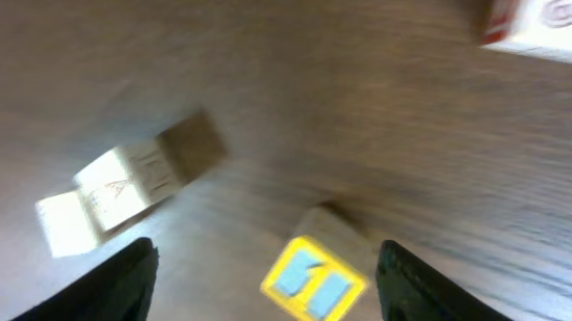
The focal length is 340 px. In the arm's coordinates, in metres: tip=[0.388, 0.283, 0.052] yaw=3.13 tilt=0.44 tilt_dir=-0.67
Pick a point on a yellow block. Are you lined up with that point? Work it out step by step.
Yellow block: pixel (314, 285)
Spot straight below the gripper: (311, 191)
Gap right in the picture ≈ 0.008 m
Gap up in the picture ≈ -0.026 m
Picture right, in the arm's axes = (cos(yaw), sin(yaw)) = (cos(3.13), sin(3.13)) = (-1.000, 0.012)
Picture up, in the arm's axes = (-sin(yaw), cos(yaw)) = (-0.012, -1.000)
Move = gap right × picture right + gap up × picture up = 0.008 × (-1.000, 0.012) + (-0.026) × (-0.012, -1.000) = (-0.008, 0.026) m
Target = tip + move = (0.388, 0.283) + (-0.008, 0.026) = (0.380, 0.309) m
Length of the move = √((-0.008)² + 0.026²) = 0.027 m
Lined up (within 0.02 m)? 0.027 ≥ 0.02, so no
